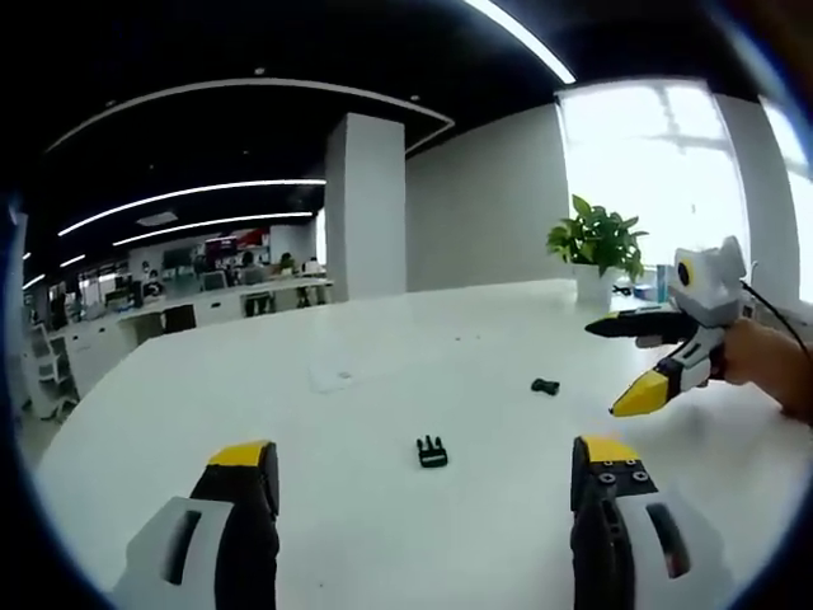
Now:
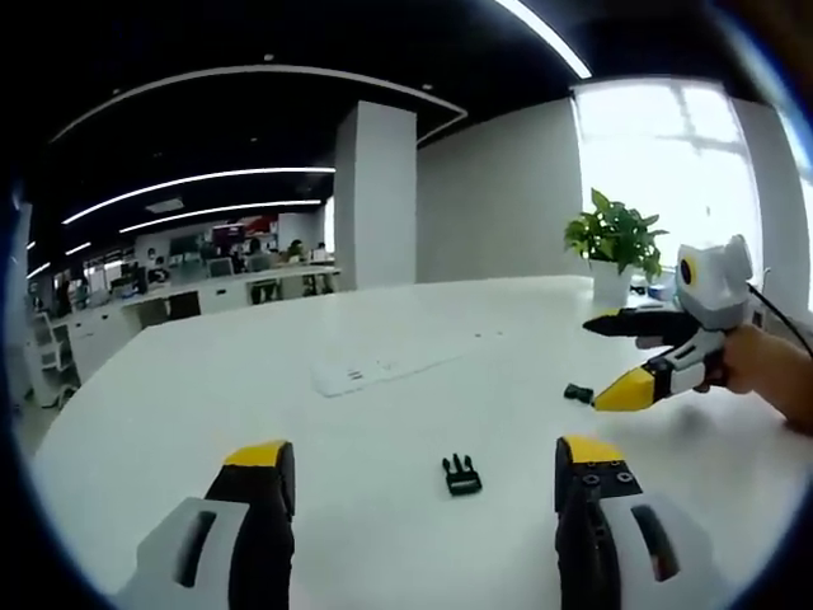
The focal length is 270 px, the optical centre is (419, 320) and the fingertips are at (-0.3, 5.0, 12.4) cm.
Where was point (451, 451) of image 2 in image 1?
[429, 440]
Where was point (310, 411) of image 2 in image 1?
[301, 413]
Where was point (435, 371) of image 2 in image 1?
[418, 370]
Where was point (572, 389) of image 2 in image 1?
[539, 383]
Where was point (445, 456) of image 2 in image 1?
[421, 444]
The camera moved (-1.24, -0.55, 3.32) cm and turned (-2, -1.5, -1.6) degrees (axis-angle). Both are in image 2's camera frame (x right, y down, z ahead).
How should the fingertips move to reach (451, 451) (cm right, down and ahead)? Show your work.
Same point in image 1: (429, 440)
Lens distortion: too large to triangulate
Depth ≈ 16.5 cm
Right of the camera ≈ 2.2 cm
Down from the camera ≈ 8.8 cm
Offset = (right, down, depth) - fingertips = (2.2, 8.8, 16.5) - (-0.3, 5.0, 12.4) = (2.5, 3.8, 4.1) cm
Would closing now pinch that exact spot? no
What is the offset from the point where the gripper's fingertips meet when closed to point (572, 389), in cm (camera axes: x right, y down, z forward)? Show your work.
Same point in image 1: (539, 383)
Lens distortion: too large to triangulate
Depth ≈ 22.3 cm
Right of the camera ≈ 14.7 cm
Down from the camera ≈ 6.7 cm
Offset = (right, down, depth) - fingertips = (14.7, 6.7, 22.3) - (-0.3, 5.0, 12.4) = (15.0, 1.7, 9.9) cm
Would closing now pinch that exact spot? no
